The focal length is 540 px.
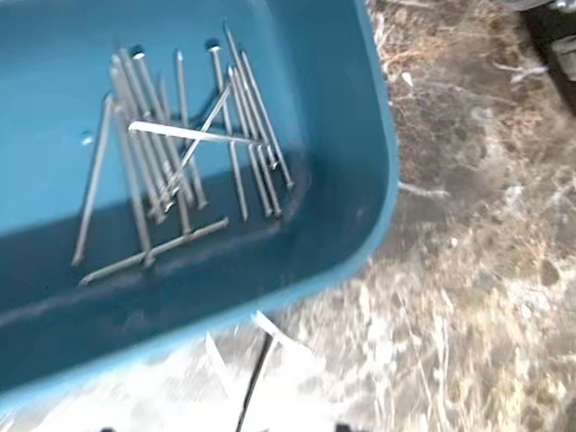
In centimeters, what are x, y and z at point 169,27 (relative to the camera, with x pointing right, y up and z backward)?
(-6.1, 9.0, -26.1)

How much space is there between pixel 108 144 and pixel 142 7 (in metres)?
0.07

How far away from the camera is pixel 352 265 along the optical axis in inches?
9.12

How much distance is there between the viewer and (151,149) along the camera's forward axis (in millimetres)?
256

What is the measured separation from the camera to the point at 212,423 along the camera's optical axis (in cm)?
27.7

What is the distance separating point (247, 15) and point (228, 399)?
18.6cm

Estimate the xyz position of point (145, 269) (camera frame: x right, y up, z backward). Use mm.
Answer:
(-68, -23, -254)

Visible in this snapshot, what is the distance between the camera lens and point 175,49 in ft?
0.86

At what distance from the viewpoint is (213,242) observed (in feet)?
0.88

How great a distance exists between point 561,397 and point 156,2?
0.34m

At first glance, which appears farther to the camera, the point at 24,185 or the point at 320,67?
the point at 320,67

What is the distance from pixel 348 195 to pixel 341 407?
0.11 metres

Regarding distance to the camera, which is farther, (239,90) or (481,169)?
(481,169)

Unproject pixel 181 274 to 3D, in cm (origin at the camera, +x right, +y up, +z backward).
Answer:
(-5.2, -2.5, -25.7)

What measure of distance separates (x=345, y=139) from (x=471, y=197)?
12.2cm

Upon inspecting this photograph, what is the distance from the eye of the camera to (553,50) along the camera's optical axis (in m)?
0.36

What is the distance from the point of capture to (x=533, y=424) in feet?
1.22

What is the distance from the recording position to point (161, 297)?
240 millimetres

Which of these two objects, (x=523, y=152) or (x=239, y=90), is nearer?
(x=239, y=90)

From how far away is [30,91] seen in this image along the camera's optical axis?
0.761 feet

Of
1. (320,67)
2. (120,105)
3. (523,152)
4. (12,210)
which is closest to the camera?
(12,210)

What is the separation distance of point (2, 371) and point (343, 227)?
15.1 cm

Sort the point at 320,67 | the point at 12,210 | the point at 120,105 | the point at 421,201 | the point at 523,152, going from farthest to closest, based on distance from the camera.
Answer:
the point at 523,152 → the point at 421,201 → the point at 320,67 → the point at 120,105 → the point at 12,210
